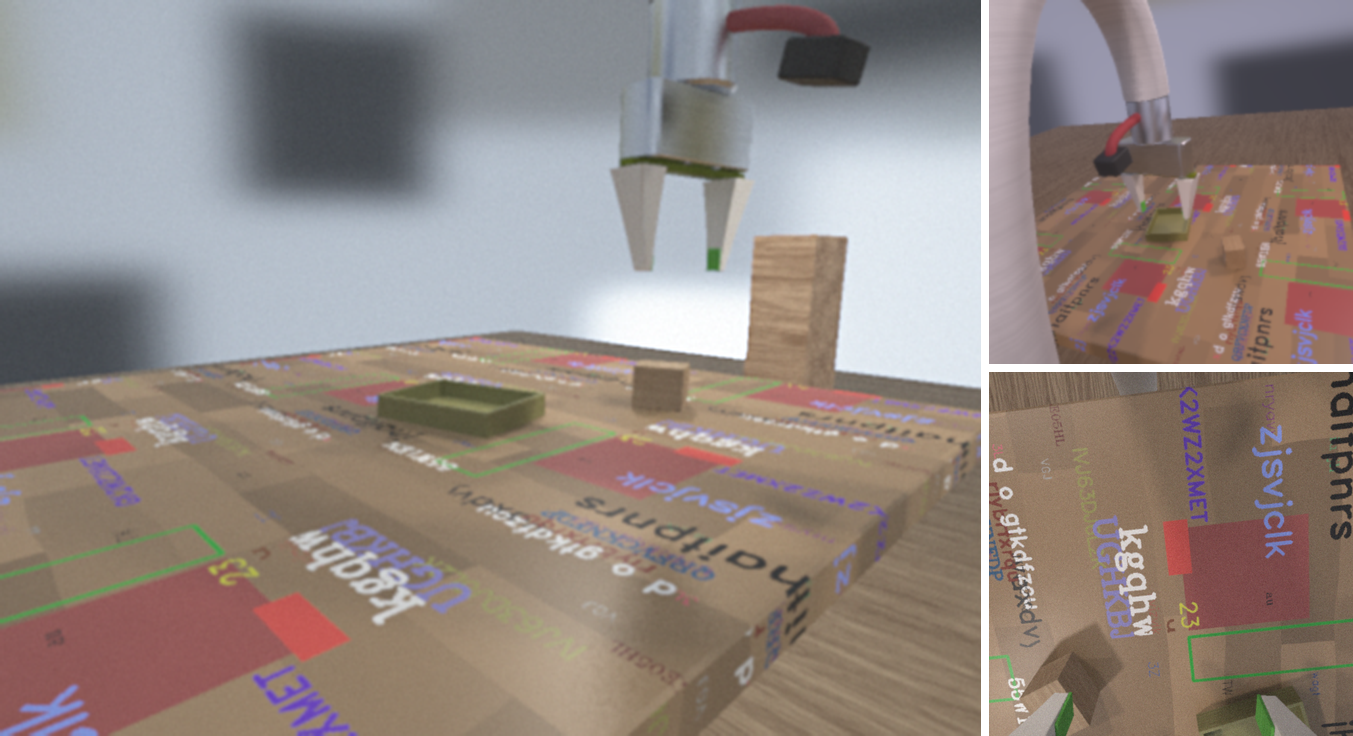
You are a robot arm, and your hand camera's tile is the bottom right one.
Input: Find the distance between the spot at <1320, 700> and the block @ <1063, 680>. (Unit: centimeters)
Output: roughly 23 centimeters
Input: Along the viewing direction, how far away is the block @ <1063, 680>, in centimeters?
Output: roughly 23 centimeters
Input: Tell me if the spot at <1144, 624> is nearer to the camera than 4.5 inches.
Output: no
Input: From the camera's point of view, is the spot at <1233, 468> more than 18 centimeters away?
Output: yes
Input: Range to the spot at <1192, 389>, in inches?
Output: roughly 9 inches
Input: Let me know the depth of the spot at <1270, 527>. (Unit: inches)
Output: roughly 10 inches
